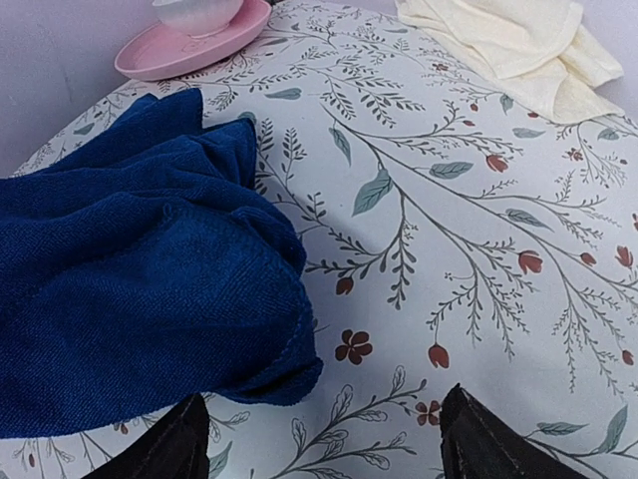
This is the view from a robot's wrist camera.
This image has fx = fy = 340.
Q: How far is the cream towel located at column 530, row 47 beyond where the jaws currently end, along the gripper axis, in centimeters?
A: 21.6
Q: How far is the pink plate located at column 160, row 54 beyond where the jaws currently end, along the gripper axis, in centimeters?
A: 35.8
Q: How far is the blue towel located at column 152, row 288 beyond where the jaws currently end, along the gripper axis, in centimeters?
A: 2.6
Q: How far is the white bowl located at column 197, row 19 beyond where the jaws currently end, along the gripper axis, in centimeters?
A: 33.8
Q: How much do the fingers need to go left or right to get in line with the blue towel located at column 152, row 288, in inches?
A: 2.3 left
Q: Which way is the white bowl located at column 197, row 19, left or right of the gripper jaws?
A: left
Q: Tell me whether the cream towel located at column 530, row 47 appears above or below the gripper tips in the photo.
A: above
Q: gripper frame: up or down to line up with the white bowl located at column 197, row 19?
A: up
